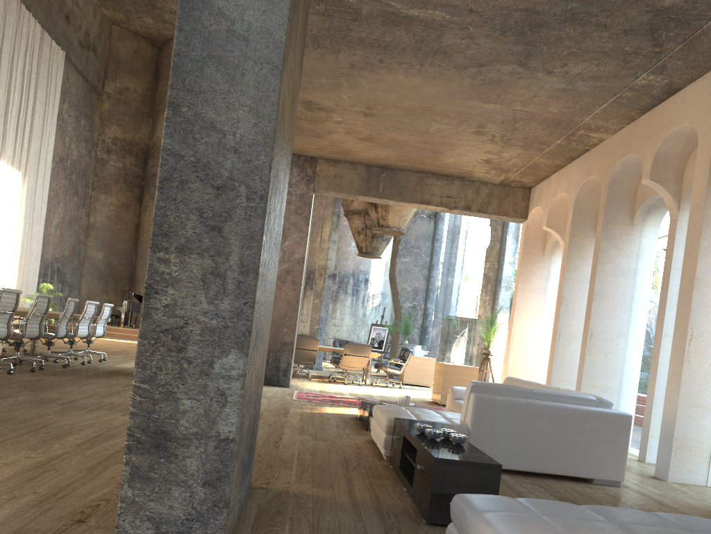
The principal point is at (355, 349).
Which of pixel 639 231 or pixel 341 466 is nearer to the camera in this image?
pixel 341 466

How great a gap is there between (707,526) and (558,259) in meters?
27.7

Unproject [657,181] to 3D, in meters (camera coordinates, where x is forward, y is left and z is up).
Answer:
(6.60, -3.27, 1.82)

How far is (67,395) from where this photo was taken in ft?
20.4

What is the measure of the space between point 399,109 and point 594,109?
2279mm

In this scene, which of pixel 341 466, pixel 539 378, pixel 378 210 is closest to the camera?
pixel 341 466

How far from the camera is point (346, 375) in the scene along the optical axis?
12.7m

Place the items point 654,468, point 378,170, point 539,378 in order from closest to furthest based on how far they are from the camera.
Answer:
point 654,468, point 378,170, point 539,378

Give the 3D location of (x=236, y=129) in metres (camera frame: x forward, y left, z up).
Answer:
(2.46, 0.48, 0.89)

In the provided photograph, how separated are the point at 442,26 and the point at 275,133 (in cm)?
385

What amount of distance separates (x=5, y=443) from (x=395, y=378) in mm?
13329

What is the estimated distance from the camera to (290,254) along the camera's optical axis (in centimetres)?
1011

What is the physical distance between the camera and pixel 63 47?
19258mm

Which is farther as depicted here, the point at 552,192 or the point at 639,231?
the point at 552,192

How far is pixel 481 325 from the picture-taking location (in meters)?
58.9

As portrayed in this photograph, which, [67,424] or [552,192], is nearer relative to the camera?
[67,424]

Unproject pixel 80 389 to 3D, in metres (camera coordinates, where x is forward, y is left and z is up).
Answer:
(6.87, 3.09, -0.44)

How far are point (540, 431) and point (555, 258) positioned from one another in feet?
82.0

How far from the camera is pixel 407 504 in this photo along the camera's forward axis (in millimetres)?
3640

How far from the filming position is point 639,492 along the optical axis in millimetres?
4917

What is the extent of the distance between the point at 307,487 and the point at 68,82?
20852mm

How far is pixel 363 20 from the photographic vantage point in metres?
5.61

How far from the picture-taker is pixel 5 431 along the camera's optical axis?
167 inches
